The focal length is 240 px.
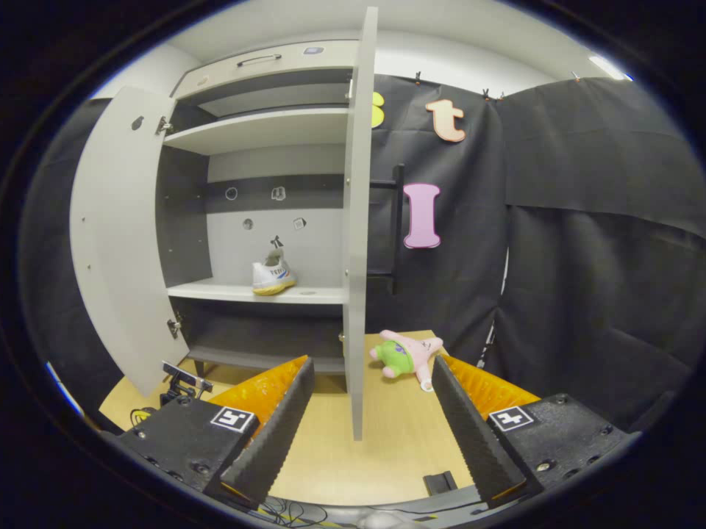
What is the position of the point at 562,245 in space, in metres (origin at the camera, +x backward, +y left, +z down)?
(-0.621, -0.790, -0.092)

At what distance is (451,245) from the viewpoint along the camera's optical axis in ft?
3.17

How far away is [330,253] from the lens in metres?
0.76

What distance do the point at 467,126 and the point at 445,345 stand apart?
1.27m

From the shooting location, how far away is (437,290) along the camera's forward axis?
3.343 ft

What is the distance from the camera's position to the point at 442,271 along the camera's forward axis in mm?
995

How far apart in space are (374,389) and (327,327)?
260 mm

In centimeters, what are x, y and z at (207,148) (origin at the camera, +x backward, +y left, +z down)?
(-52.3, 44.5, -39.6)

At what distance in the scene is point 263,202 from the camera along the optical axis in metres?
0.70

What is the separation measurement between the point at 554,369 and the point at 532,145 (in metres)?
1.09

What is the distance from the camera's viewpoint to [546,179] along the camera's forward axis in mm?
635

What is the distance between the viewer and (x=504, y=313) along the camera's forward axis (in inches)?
38.36

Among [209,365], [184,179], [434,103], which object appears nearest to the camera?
[184,179]

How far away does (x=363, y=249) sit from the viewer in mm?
204

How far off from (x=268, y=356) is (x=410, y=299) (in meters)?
0.69

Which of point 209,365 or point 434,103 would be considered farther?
point 434,103

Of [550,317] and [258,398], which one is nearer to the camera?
[258,398]

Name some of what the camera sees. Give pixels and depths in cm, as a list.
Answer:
- pale shelf [309,294]: 51.5 cm
- desk [397,440]: 37.3 cm
